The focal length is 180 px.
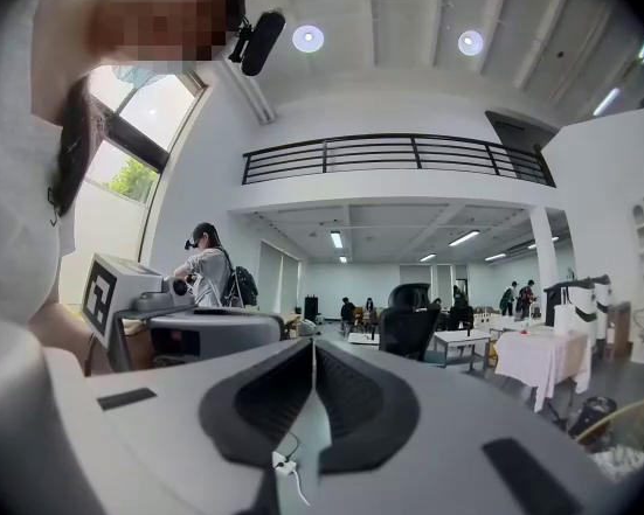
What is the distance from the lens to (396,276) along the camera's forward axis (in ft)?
16.273

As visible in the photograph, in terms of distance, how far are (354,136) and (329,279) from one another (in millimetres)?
3842

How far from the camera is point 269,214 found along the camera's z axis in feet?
10.674

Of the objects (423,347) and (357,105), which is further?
(357,105)

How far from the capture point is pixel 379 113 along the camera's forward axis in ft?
8.406

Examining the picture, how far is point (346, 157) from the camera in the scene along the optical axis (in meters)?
2.550

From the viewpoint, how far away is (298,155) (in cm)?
266.9

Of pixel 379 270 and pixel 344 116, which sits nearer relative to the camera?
pixel 344 116

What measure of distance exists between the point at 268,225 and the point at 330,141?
7.011ft

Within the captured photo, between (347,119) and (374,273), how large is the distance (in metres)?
3.964

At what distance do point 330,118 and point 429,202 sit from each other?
2.253m

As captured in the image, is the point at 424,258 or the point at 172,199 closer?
the point at 172,199

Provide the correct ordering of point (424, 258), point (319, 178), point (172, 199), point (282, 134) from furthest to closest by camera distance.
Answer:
point (424, 258) > point (282, 134) > point (319, 178) > point (172, 199)

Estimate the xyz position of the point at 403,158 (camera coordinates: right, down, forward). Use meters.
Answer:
(1.283, -1.546, 2.400)

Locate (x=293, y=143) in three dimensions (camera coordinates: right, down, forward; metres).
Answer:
(-0.473, -1.967, 2.684)

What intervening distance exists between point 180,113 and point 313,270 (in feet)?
15.800

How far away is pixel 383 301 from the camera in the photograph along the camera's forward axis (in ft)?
16.278

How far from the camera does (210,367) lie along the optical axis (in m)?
0.061

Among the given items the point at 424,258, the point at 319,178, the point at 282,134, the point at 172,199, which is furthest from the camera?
the point at 424,258

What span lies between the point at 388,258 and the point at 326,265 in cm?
186.9

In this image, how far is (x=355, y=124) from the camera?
259.2 centimetres

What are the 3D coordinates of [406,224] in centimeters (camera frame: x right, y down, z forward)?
(178.3, -69.0, 350.4)

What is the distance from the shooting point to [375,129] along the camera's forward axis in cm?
252.6
